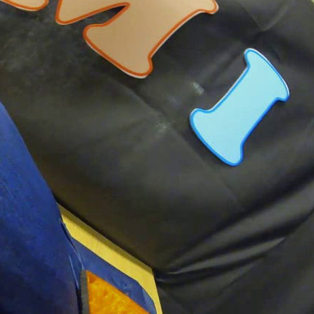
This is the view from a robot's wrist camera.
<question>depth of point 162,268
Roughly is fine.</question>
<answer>58 cm</answer>
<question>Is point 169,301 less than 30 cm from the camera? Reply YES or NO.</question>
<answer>NO</answer>
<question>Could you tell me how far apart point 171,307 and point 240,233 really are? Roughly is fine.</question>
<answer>39 cm</answer>
